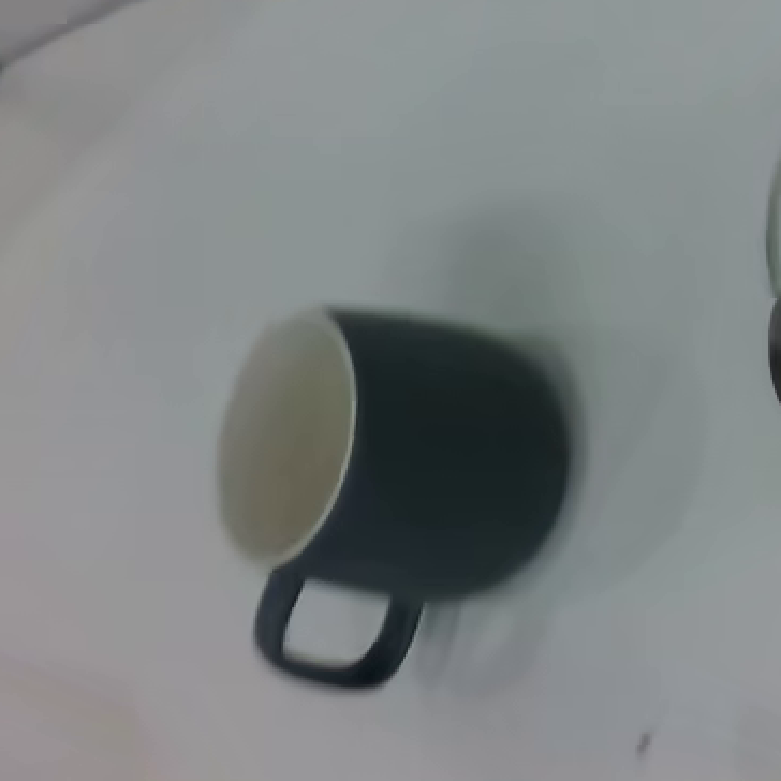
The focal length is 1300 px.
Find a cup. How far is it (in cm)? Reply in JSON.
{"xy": [398, 449], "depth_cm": 38.2}
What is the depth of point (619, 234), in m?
0.438
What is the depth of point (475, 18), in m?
0.522
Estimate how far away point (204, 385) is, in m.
0.622
